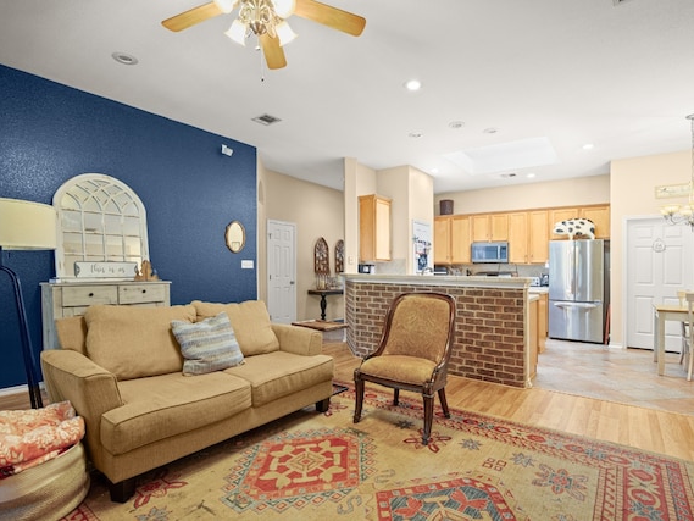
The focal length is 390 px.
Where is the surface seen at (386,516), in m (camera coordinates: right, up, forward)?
(0.17, -1.15, 1.76)

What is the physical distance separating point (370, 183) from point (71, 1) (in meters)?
4.44

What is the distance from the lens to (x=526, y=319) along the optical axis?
363cm

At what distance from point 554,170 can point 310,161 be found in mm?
3856

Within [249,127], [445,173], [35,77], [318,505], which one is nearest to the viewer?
[318,505]

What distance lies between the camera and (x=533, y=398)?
3.36 m

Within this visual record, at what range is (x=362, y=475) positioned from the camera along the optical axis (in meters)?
2.10

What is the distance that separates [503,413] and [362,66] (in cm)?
295

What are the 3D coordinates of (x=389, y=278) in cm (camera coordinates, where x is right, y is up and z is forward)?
(51, -22, 468)

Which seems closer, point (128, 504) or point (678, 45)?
point (128, 504)

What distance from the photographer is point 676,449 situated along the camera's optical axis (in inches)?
95.1

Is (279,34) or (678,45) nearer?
(279,34)

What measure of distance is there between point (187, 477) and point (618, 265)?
238 inches

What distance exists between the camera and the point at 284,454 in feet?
7.60

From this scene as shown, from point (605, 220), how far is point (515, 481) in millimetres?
5484

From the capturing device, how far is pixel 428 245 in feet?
22.1

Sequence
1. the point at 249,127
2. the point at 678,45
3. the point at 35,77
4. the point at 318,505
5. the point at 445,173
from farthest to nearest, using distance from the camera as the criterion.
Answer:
the point at 445,173
the point at 249,127
the point at 35,77
the point at 678,45
the point at 318,505

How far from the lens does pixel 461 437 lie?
2.56 metres

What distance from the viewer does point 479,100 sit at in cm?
379

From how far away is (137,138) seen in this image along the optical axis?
13.6ft

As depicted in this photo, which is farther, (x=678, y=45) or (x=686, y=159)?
(x=686, y=159)

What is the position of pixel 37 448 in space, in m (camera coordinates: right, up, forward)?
(-1.34, -0.81, 1.69)

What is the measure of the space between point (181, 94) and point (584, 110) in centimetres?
399
